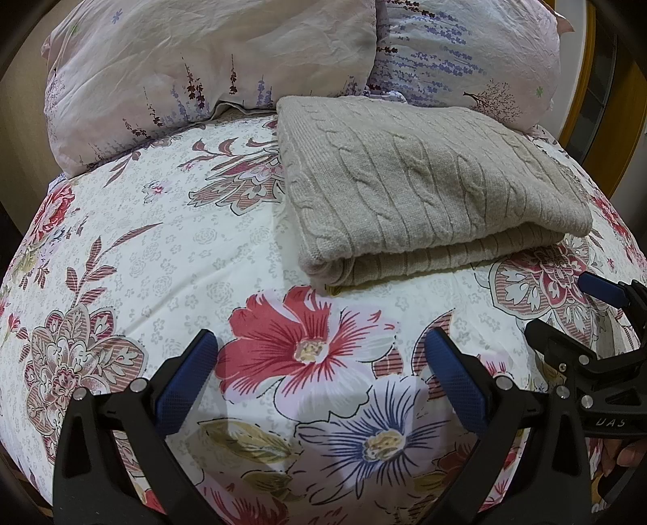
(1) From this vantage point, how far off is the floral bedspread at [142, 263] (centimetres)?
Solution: 13.5 centimetres.
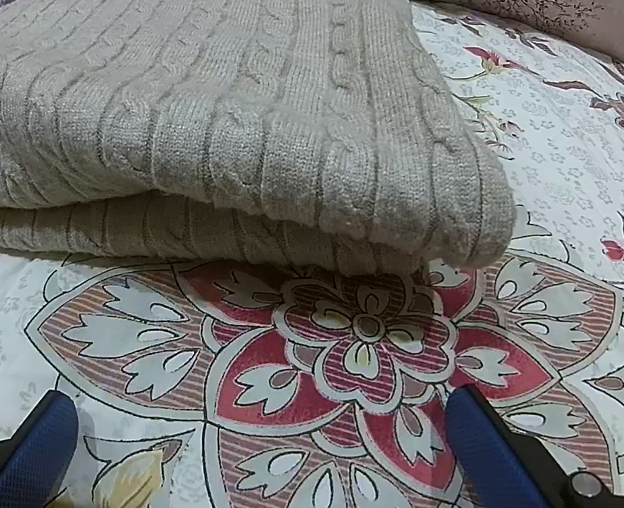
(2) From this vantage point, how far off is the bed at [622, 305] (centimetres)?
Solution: 12.7 centimetres.
